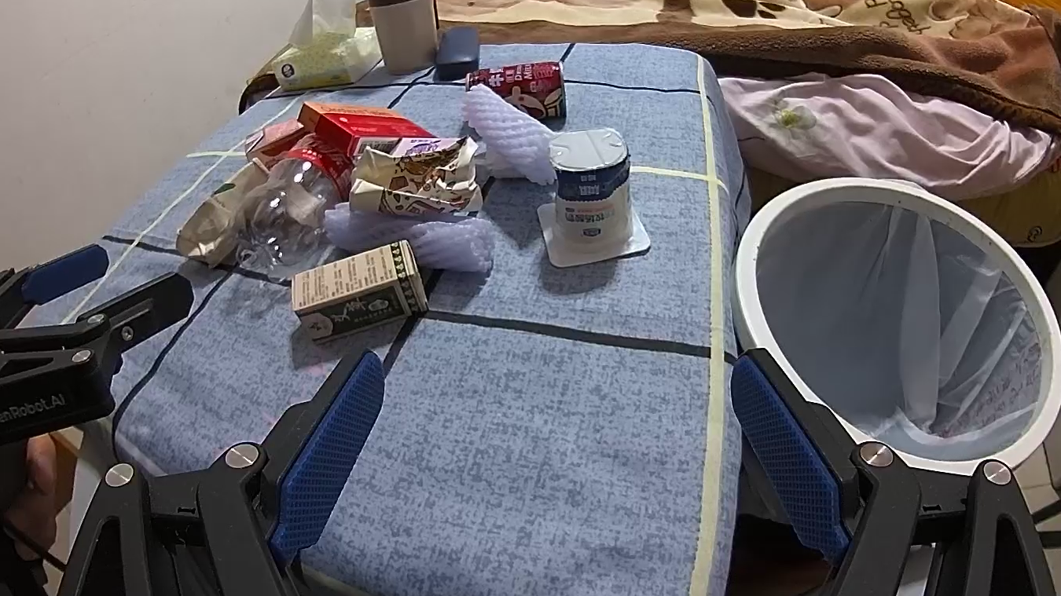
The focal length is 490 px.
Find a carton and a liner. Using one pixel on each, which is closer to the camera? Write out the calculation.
Carton: at (360, 290), depth ≈ 23.6 cm
Liner: at (898, 319), depth ≈ 32.5 cm
Depths: 23.6 < 32.5
Closer to the camera: carton
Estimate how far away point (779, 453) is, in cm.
8.1
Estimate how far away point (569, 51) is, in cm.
57.1
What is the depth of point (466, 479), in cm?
18.2
